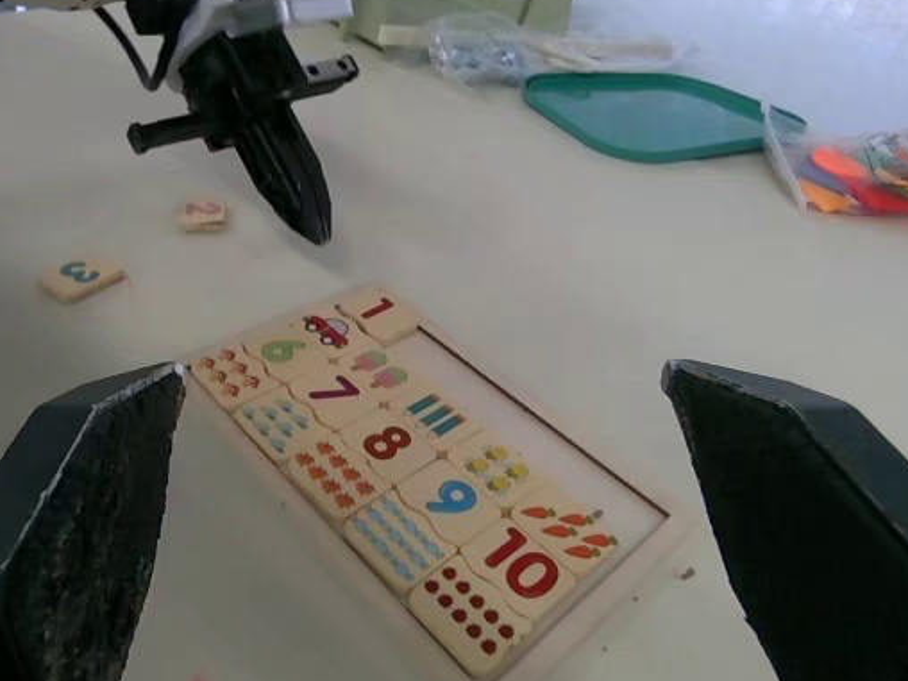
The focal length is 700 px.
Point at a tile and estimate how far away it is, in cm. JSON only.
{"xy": [458, 605], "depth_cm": 23.9}
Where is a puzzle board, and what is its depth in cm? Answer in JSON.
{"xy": [458, 510], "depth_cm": 27.0}
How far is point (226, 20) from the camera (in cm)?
32.8
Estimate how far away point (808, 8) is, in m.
0.700
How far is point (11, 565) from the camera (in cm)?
5.7
